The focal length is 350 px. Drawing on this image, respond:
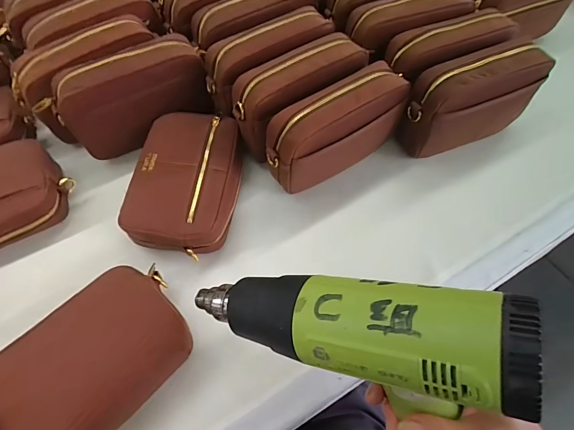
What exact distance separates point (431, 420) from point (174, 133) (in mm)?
415

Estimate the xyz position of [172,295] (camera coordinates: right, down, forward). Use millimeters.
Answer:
(-137, 95, 420)

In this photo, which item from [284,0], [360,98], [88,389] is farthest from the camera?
[284,0]

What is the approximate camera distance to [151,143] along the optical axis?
45.7cm

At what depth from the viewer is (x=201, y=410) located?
1.195 feet

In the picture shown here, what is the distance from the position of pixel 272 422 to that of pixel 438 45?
1.589ft

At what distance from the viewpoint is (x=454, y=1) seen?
0.48m

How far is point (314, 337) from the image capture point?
0.807 ft

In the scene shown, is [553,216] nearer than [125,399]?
No

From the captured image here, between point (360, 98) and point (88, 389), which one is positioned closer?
point (88, 389)

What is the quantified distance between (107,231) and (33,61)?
0.23 metres

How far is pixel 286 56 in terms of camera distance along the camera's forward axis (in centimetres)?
44.4

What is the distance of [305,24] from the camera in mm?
471

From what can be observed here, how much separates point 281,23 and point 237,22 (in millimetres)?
60

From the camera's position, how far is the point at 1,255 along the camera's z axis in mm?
445

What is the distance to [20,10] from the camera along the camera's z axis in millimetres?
506

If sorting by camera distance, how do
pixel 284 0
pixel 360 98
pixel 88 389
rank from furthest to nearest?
pixel 284 0
pixel 360 98
pixel 88 389

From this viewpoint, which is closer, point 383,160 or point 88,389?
point 88,389

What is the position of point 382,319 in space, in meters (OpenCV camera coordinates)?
(0.061, 0.067, 0.226)

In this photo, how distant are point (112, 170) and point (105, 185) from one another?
0.03 m

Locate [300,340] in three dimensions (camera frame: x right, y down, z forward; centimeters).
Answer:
(1.0, 9.1, 25.5)

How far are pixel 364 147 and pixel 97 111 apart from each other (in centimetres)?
34.6

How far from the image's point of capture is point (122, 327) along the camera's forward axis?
358 mm
